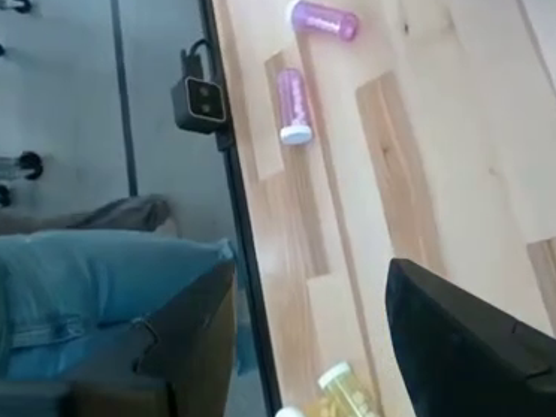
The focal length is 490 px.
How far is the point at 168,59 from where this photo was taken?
2038mm

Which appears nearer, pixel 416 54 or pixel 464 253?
pixel 464 253

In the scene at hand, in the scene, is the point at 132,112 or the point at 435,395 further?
the point at 132,112

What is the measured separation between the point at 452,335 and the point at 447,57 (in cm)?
31.0

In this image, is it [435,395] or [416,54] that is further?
[416,54]

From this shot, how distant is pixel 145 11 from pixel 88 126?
683 mm

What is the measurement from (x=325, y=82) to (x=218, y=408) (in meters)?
0.363

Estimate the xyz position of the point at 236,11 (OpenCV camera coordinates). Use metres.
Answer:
(-0.043, -0.207, 0.501)

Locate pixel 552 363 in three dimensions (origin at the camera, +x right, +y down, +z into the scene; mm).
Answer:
(34, 20, 62)

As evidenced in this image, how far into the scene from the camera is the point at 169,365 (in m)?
0.062

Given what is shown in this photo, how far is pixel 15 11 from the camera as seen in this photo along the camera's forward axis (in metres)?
3.343

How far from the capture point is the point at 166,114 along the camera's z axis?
202.3 cm

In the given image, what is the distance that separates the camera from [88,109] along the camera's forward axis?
8.208 feet

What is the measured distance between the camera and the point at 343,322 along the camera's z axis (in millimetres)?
393

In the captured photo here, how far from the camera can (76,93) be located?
2.609 meters

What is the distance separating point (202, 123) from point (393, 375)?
28.5 cm

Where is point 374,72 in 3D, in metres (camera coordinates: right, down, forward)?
(0.076, -0.108, 0.384)

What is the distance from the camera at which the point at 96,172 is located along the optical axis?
2.410m

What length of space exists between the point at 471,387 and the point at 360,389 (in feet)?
1.080

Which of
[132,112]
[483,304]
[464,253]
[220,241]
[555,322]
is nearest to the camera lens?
[483,304]

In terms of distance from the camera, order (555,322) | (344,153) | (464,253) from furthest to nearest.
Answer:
(344,153) > (464,253) > (555,322)

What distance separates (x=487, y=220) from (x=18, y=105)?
351.4 centimetres

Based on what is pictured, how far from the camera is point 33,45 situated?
10.127 feet
